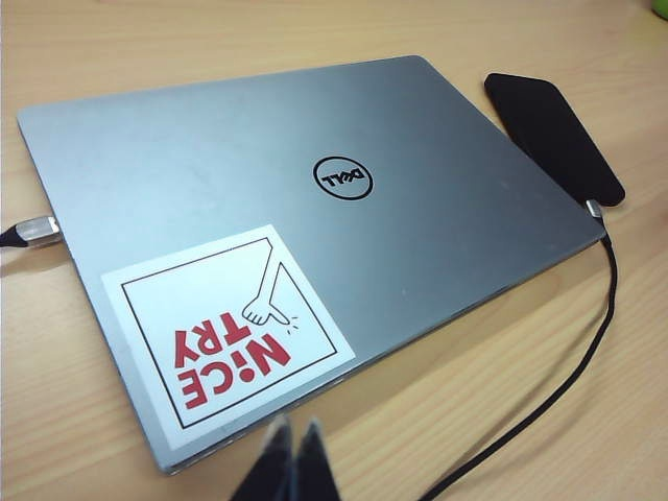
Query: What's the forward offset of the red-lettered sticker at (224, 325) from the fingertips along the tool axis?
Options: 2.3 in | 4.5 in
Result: 4.5 in
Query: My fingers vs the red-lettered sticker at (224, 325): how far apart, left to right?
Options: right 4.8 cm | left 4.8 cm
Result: left 4.8 cm
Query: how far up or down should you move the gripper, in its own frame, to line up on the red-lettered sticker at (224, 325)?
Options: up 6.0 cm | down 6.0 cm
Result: down 6.0 cm
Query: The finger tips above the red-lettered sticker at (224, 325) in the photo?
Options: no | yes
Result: no
